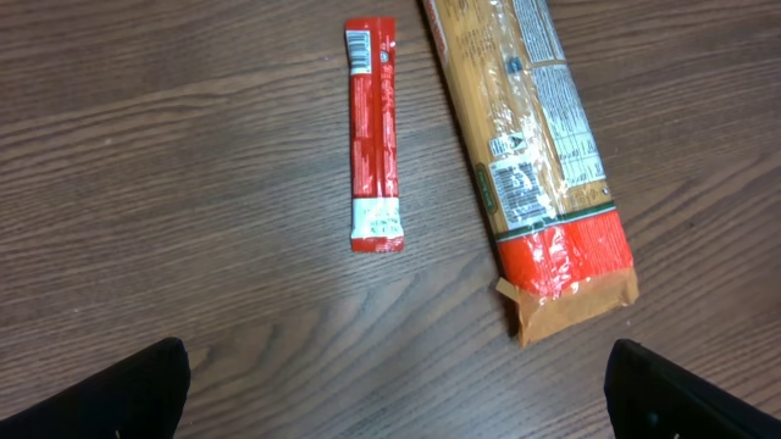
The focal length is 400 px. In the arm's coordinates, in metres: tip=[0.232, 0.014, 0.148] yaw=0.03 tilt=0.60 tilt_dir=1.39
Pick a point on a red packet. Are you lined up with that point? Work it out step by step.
Red packet: at (370, 32)
Going straight down, the gripper lands at: (353, 304)
Gap right in the picture ≈ 0.006 m
Gap up in the picture ≈ 0.179 m
Picture right, in the arm's axes = (cos(yaw), sin(yaw)) = (cos(0.03), sin(0.03)) = (1.000, 0.030)
Picture up, in the arm's axes = (-sin(yaw), cos(yaw)) = (-0.030, 1.000)
Move = gap right × picture right + gap up × picture up = 0.006 × (1.000, 0.030) + 0.179 × (-0.030, 1.000) = (0.001, 0.179) m
Goal = tip + move = (0.232, 0.014) + (0.001, 0.179) = (0.233, 0.193) m
Distance to move = √(0.001² + 0.179²) = 0.179 m
Lined up (within 0.02 m)? 0.179 ≥ 0.02, so no
